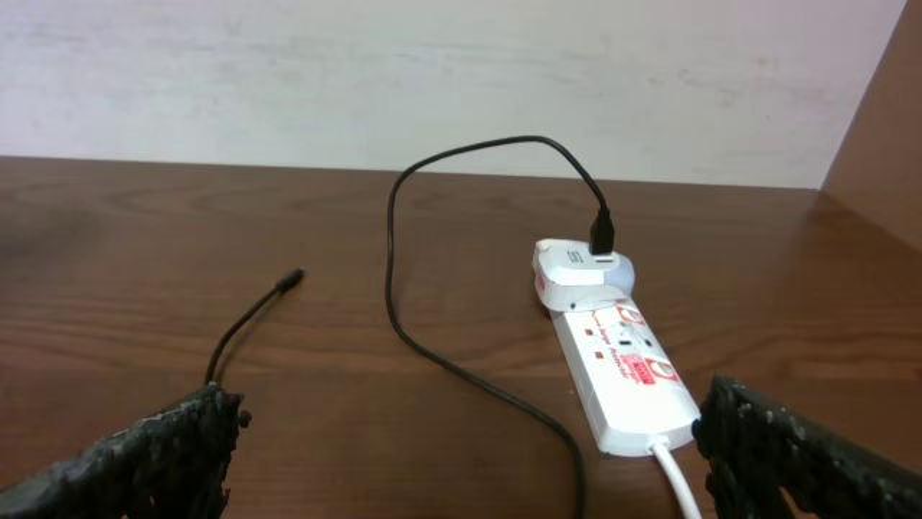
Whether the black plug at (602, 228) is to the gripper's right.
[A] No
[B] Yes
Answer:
B
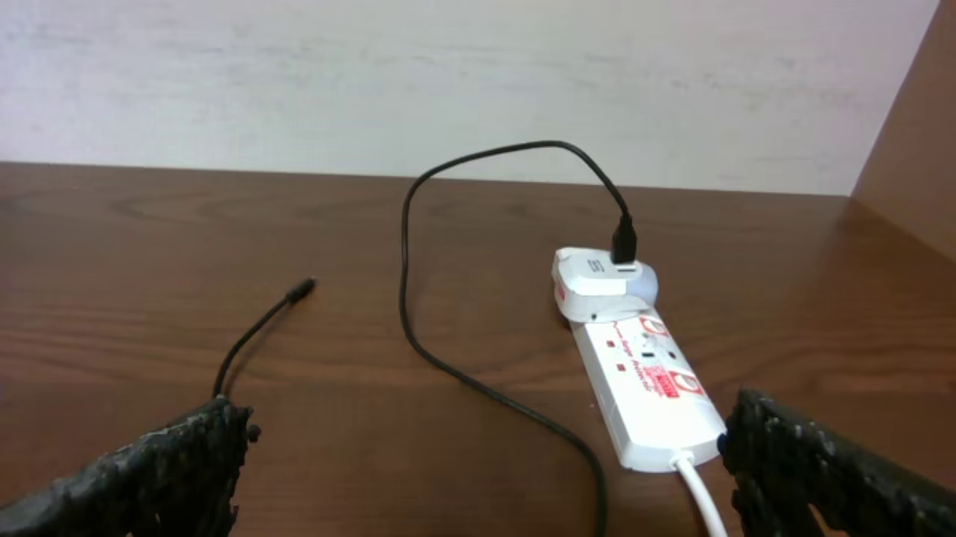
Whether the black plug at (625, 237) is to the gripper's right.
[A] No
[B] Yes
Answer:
B
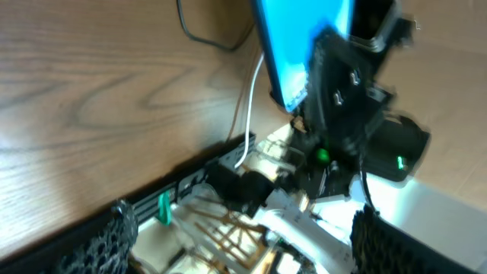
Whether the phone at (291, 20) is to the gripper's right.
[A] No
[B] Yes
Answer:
B
